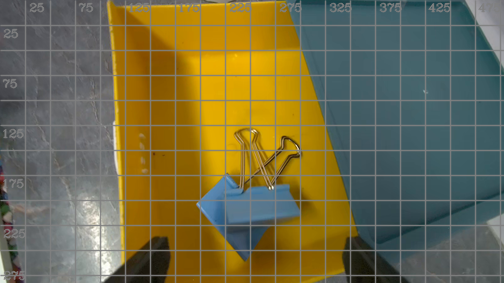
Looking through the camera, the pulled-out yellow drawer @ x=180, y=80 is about 196 mm away.
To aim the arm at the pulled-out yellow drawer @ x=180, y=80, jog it 71 mm to the left and 41 mm up.
